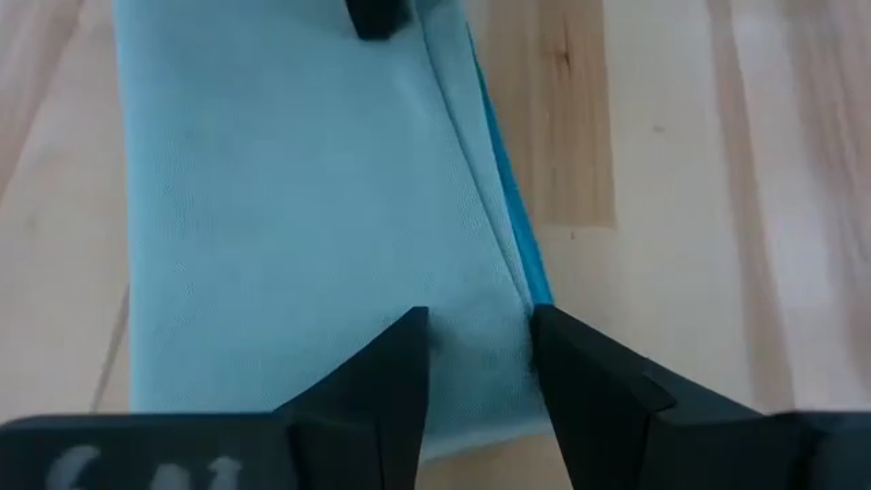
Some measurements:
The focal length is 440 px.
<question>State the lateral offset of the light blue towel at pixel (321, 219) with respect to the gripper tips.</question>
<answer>Left by 4 cm</answer>
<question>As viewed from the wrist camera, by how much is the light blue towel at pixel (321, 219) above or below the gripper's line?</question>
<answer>Up by 2 cm</answer>
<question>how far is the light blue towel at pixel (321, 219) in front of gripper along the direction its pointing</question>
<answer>2 cm</answer>
